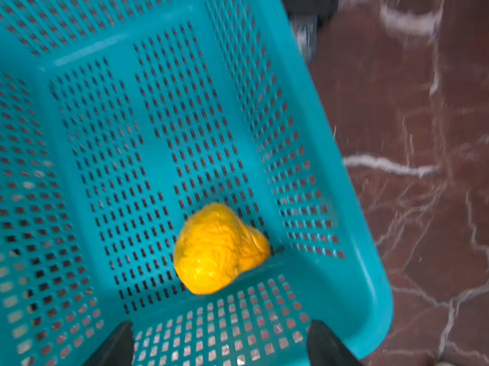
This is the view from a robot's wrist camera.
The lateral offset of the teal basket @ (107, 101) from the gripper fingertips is 12.4 cm to the left.
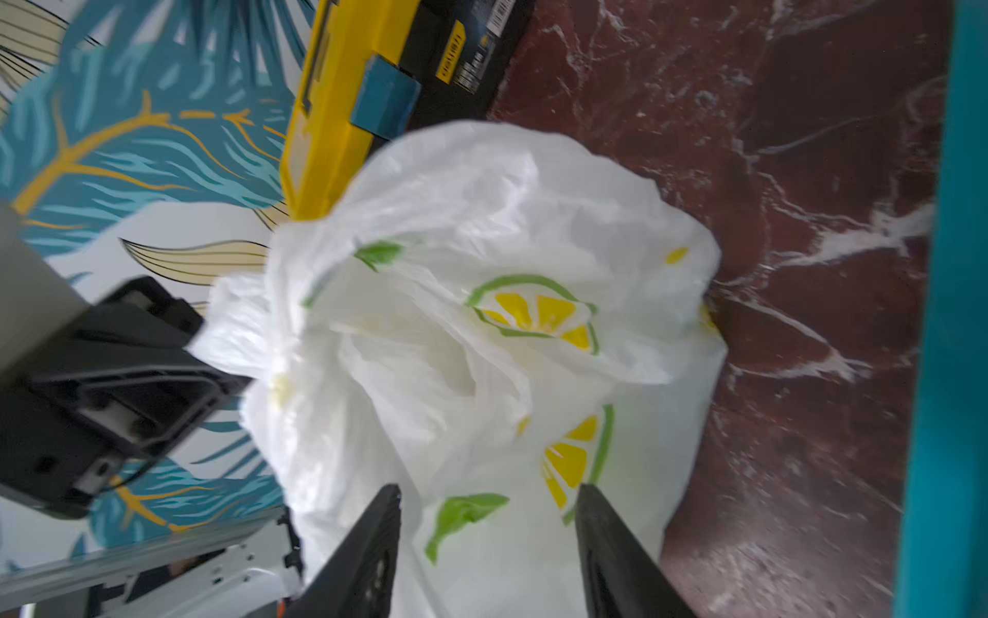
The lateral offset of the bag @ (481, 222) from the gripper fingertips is 0.2 cm to the left.
